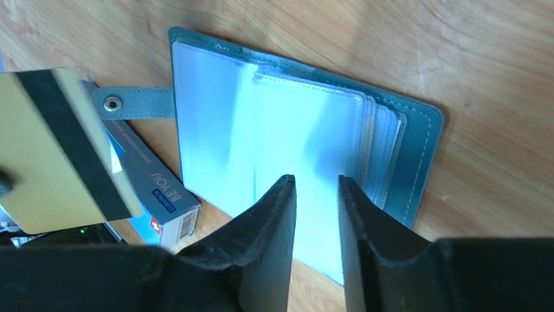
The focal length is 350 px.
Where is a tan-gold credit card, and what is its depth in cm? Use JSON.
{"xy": [40, 136], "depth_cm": 13.7}
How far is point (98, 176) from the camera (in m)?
0.15
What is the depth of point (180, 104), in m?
0.20
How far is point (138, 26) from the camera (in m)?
0.23
